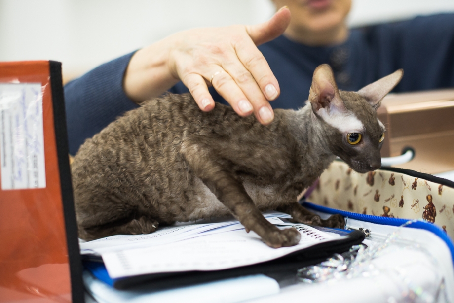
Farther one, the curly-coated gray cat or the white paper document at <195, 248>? curly-coated gray cat
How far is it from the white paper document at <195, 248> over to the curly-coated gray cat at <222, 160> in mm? 115
